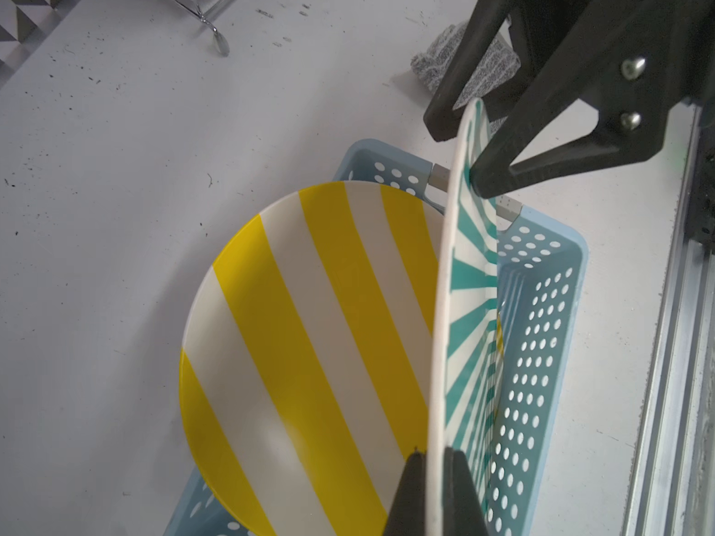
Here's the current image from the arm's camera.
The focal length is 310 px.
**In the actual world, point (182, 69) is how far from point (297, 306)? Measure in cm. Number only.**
30.3

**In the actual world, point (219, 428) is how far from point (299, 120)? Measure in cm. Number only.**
28.4

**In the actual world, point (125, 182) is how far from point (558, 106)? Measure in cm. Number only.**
37.2

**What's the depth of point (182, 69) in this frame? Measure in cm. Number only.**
37.3

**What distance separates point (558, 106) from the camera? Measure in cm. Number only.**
10.0

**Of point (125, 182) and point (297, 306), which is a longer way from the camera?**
point (125, 182)

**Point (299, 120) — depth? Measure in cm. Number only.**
35.3

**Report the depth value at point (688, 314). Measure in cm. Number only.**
28.2

